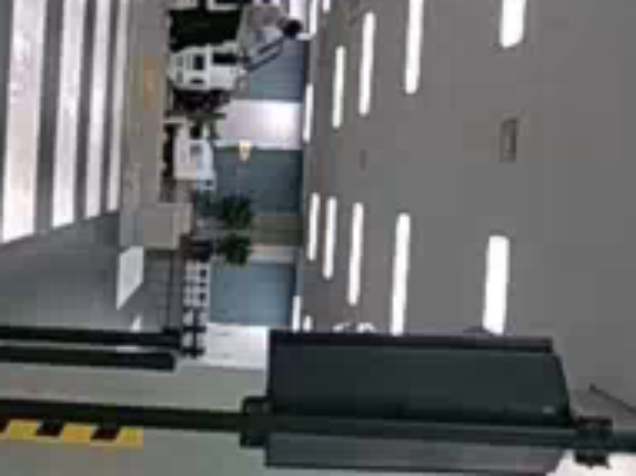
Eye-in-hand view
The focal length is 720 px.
Say whether the spot at 401,417 is located less than 200cm from the camera that shot this. Reply YES or NO. -> YES
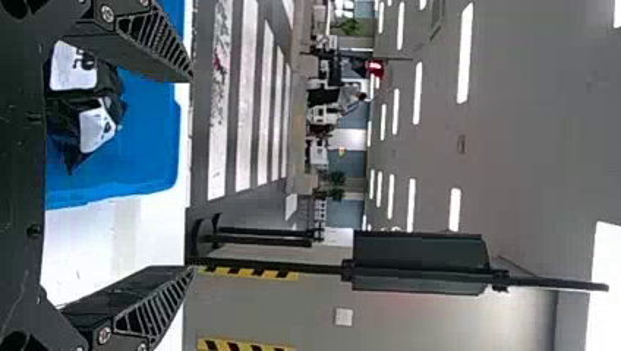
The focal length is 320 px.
Say whether the spot at 478,94 is located less than 510cm from the camera that shot this. Reply YES or NO. -> YES
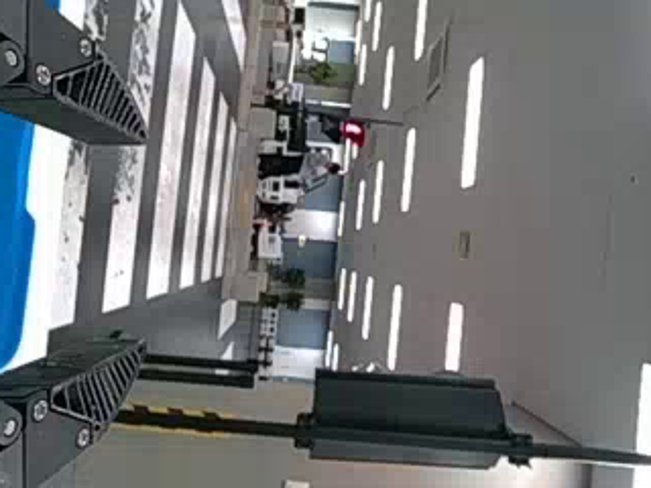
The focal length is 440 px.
Say whether the spot at 603,397 is located less than 400cm from the camera that shot this. Reply YES or NO. -> YES
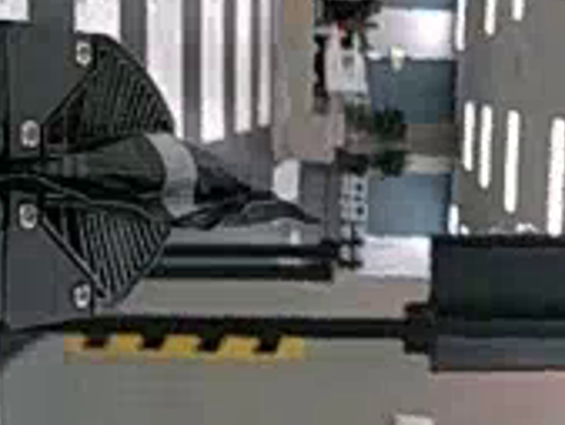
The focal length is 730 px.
Say whether the spot at 45,389 is located less than 540cm from the camera that shot this. Reply YES or NO. -> YES
